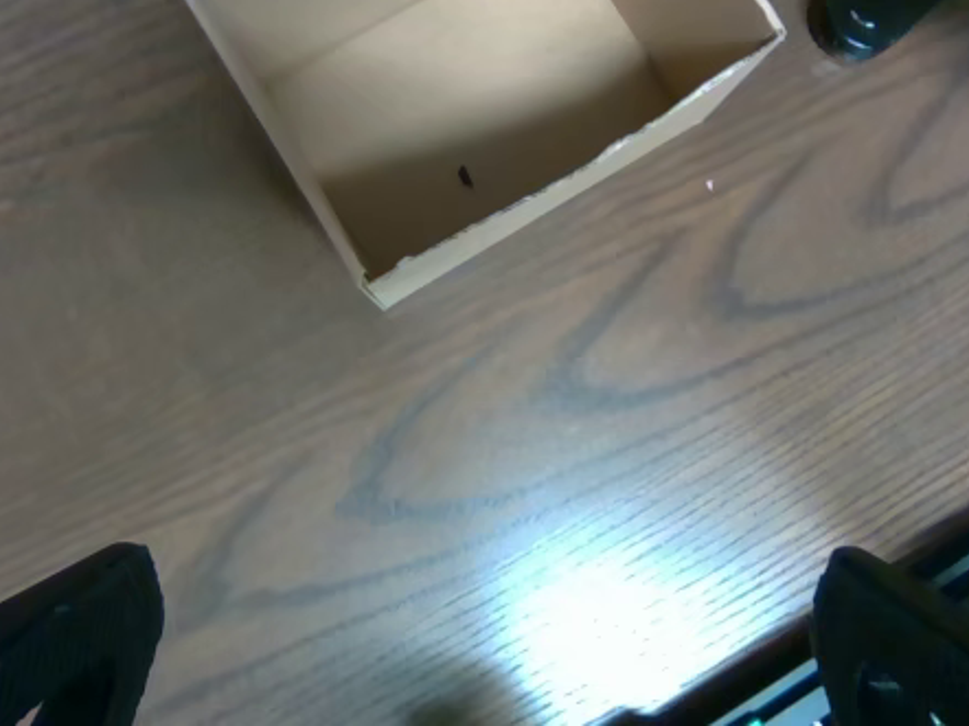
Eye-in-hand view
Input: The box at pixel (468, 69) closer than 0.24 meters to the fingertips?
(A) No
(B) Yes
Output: A
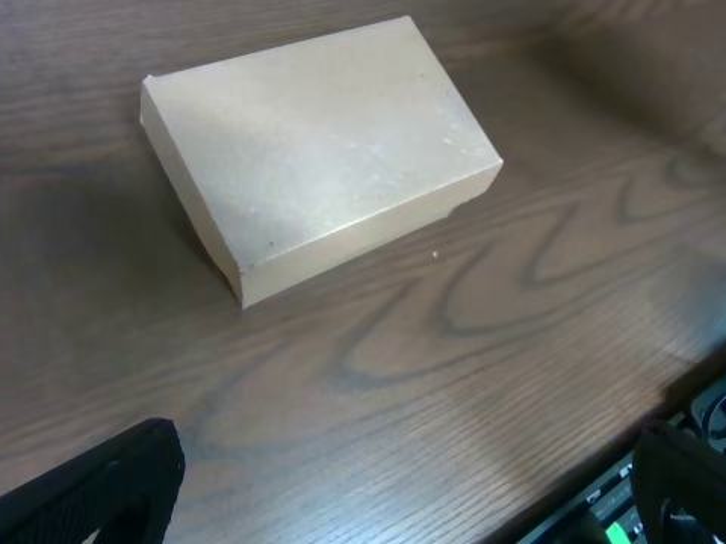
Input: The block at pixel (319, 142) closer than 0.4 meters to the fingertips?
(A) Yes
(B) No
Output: A
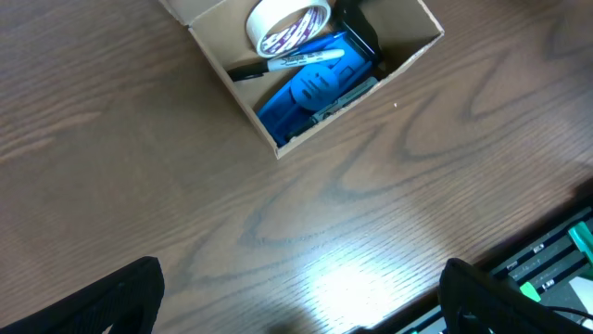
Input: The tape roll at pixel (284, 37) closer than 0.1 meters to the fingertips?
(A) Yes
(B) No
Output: B
